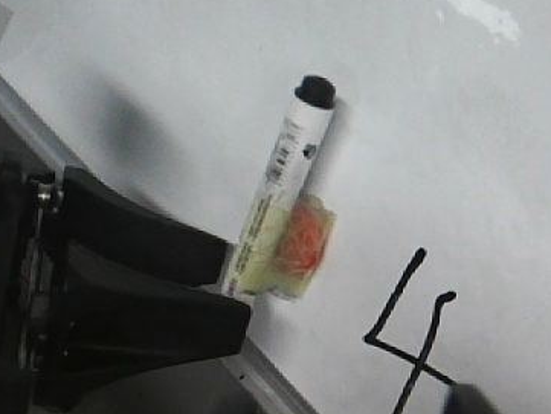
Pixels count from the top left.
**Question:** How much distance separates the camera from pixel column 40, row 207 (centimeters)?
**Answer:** 28

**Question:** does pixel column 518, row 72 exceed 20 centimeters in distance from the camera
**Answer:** Yes.

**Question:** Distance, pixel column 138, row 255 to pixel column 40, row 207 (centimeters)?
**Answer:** 4

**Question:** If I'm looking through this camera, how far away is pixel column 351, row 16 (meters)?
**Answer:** 0.29

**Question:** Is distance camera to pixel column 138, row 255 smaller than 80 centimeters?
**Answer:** Yes.

